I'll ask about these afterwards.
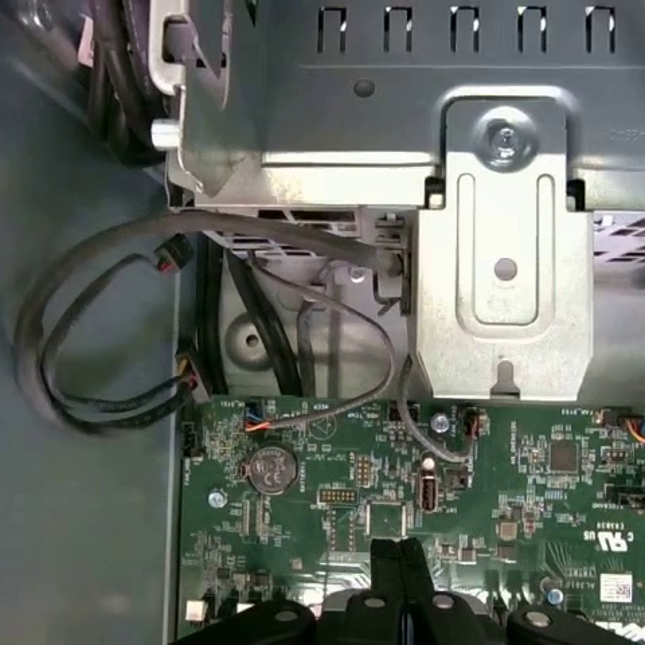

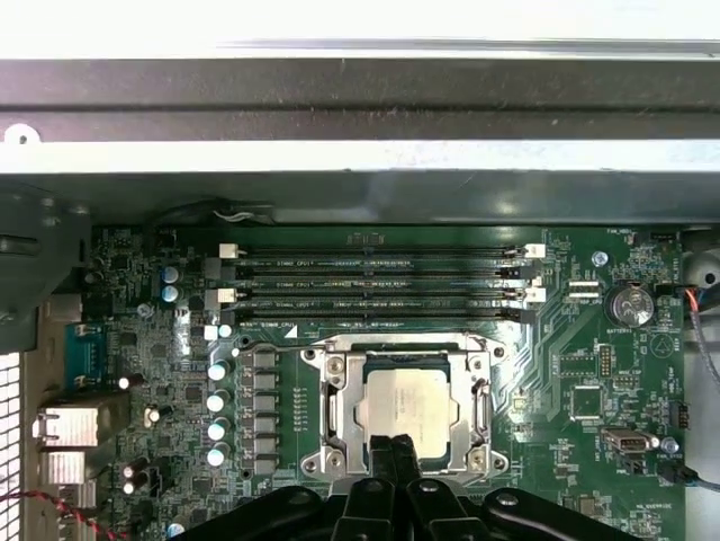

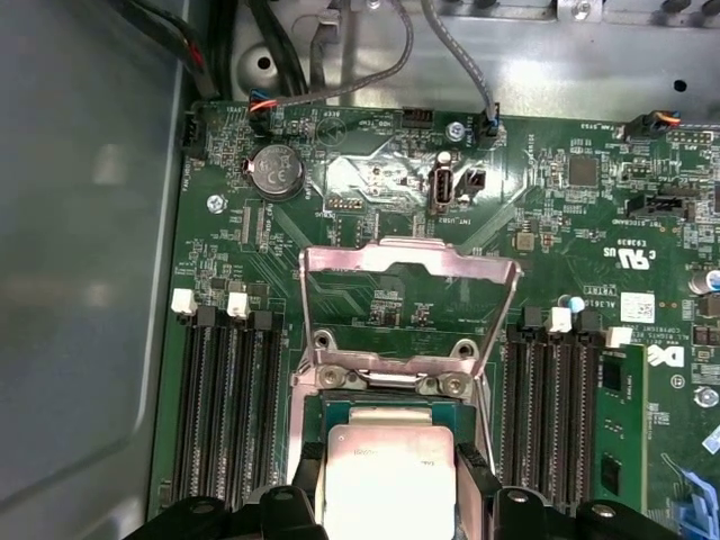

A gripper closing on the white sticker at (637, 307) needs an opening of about 13 mm.
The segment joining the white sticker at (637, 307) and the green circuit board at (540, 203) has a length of 55 mm.
